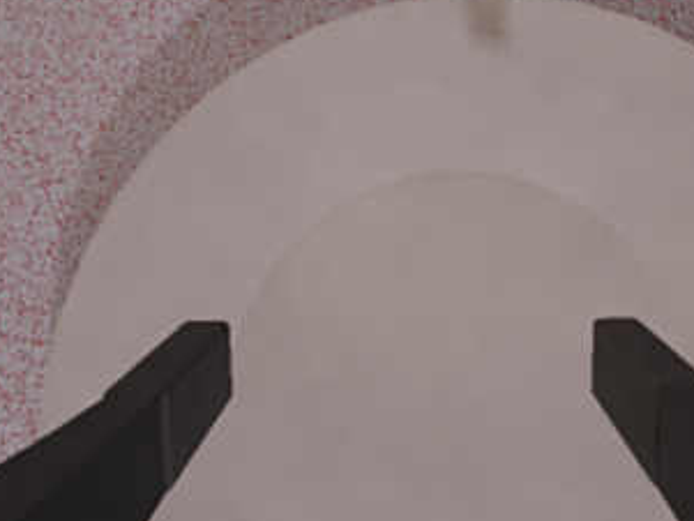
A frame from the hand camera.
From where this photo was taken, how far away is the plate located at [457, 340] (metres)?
0.223 m, roughly.
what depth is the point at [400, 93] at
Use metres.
0.238 m from the camera.
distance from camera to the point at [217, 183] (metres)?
0.252 m from the camera.
